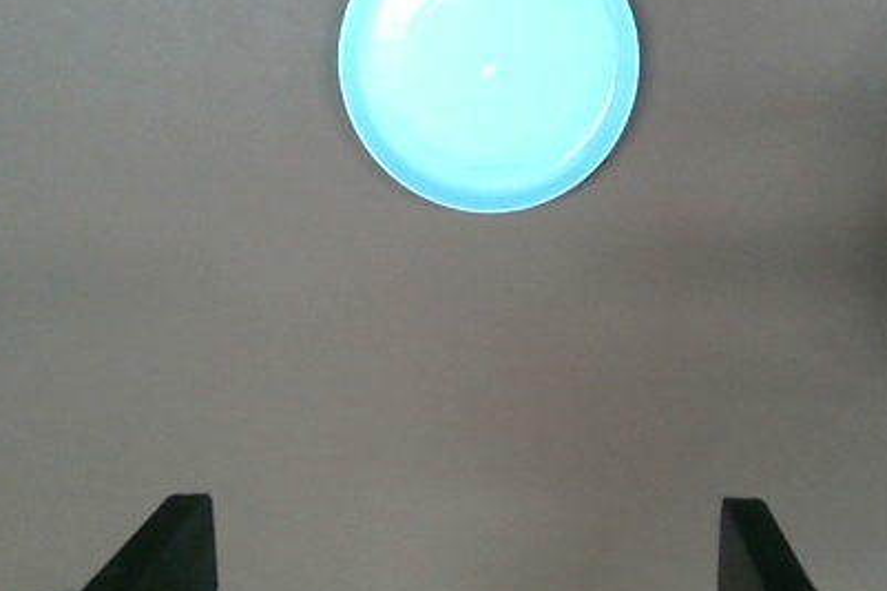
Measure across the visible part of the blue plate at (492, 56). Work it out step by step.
Real size ≈ 18.6 cm
Edge pixels: (339, 59), (638, 59)
Size in the image = 638 - 339 = 299 px
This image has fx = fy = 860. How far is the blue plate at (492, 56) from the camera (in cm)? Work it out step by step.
Distance = focal length × real size / size in the image = 860 × 18.6 / 299 = 53.5 cm
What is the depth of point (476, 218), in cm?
56.7
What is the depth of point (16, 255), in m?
0.587
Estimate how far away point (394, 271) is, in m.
0.577
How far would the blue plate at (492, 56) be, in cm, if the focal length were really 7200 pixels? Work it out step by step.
Distance = focal length × real size / size in the image = 7200 × 18.6 / 299 = 447.9 cm
